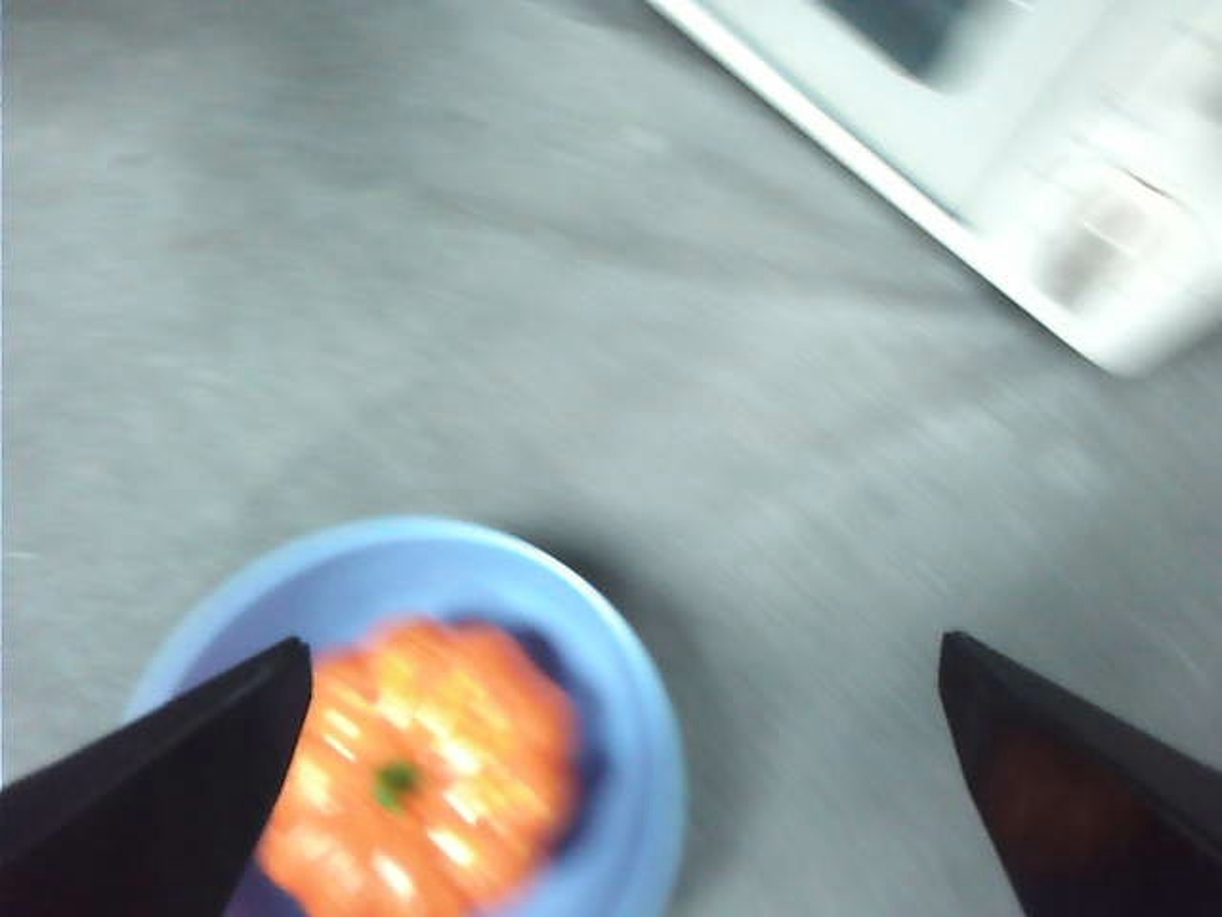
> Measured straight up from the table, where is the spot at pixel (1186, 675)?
0.0 centimetres.
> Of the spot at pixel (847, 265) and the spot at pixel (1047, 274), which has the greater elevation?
The spot at pixel (1047, 274).
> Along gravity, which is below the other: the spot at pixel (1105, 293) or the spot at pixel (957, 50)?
The spot at pixel (1105, 293).
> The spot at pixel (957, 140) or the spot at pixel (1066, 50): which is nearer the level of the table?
The spot at pixel (957, 140).
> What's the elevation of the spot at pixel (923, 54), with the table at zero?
7.8 centimetres.
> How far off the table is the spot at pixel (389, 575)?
3.0 centimetres.
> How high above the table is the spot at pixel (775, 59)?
3.5 centimetres.
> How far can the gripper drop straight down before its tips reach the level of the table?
15.6 centimetres.
